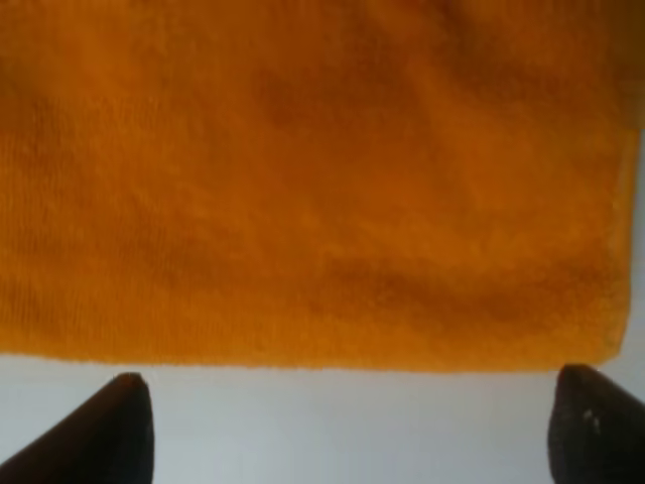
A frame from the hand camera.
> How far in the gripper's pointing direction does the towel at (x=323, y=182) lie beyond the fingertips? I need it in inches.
2.5 in
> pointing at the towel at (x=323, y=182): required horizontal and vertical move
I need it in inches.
left: 0.2 in, up: 1.0 in
